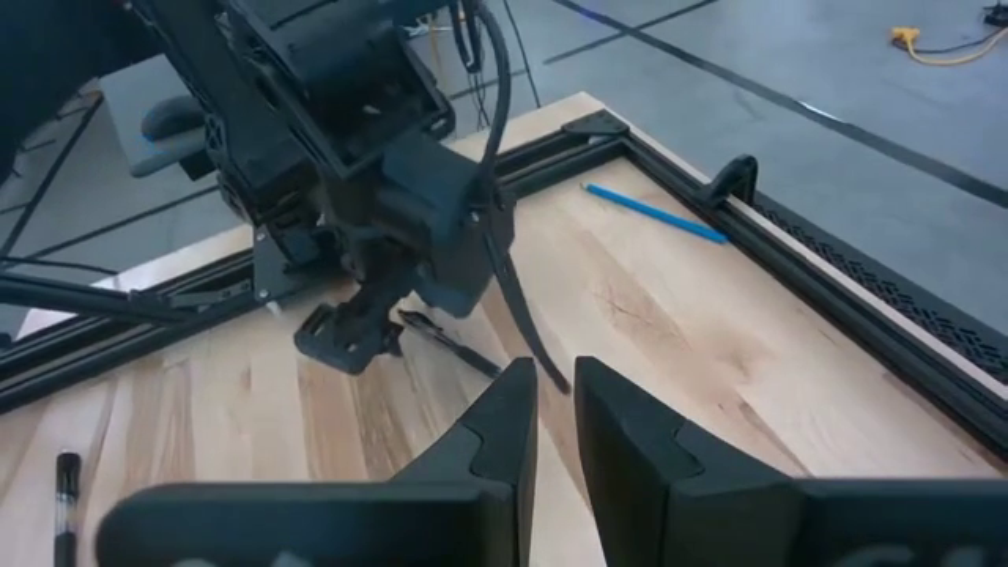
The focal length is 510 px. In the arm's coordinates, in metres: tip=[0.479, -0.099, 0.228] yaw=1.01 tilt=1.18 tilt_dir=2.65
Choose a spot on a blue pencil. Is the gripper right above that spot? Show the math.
Blue pencil: at (654, 213)
Going straight down, the gripper lands: below the picture
Offset right in the picture ≈ 0.100 m
Offset up in the picture ≈ 0.350 m
Picture right, in the arm's axes = (cos(yaw), sin(yaw)) = (cos(1.01), sin(1.01)) = (0.532, 0.847)
Picture up, in the arm's axes = (-sin(yaw), cos(yaw)) = (-0.847, 0.532)
Move = offset right * picture right + offset up * picture up = 0.100 * (0.532, 0.847) + 0.350 * (-0.847, 0.532) = (-0.243, 0.271) m
Goal = tip + move = (0.479, -0.099) + (-0.243, 0.271) = (0.236, 0.172) m
Length of the move = sqrt((-0.243)^2 + 0.271^2) = 0.364 m
Lined up (within 0.02 m)? 0.364 >= 0.02, so no
